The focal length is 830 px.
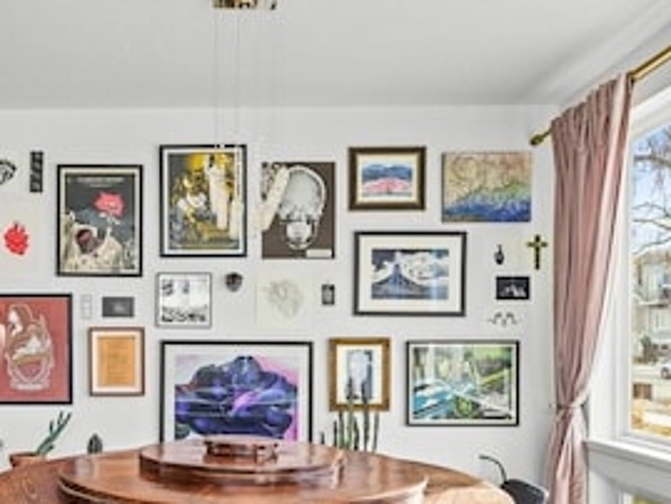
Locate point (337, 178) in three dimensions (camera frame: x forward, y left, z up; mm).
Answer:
(5039, 6, 425)

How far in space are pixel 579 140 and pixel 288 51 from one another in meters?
1.56

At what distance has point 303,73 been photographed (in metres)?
4.43

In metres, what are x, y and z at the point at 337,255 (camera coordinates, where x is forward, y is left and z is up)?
(4.98, 0.00, -0.03)

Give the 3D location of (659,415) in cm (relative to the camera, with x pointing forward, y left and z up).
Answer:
(435, -158, -83)

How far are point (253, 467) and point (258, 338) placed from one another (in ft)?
7.35

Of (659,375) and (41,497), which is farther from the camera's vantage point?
(659,375)

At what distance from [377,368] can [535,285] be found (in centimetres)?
103

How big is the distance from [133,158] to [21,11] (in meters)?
1.50

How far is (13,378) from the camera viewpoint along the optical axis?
4.66m

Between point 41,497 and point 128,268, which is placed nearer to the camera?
point 41,497

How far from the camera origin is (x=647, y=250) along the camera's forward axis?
4574 mm

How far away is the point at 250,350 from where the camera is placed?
486 centimetres

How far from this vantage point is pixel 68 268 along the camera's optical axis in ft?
15.6

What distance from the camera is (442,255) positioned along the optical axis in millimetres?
5042

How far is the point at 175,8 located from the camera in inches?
140

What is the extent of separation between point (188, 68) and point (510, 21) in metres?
1.56

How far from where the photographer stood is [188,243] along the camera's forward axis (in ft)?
16.0

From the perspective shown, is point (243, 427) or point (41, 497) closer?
point (41, 497)

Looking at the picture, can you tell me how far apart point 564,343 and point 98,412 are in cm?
264

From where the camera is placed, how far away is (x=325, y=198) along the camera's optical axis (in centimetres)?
501
